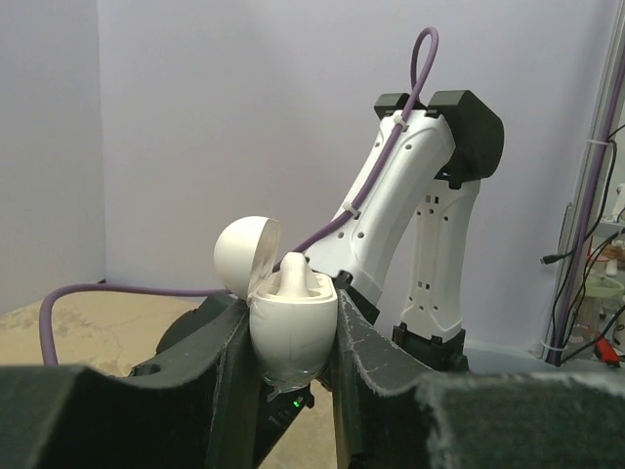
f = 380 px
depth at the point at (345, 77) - 74.2 cm
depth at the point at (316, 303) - 11.3 cm
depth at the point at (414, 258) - 46.0 cm
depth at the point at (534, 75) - 66.3 cm
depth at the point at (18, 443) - 2.9 cm
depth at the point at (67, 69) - 78.8 cm
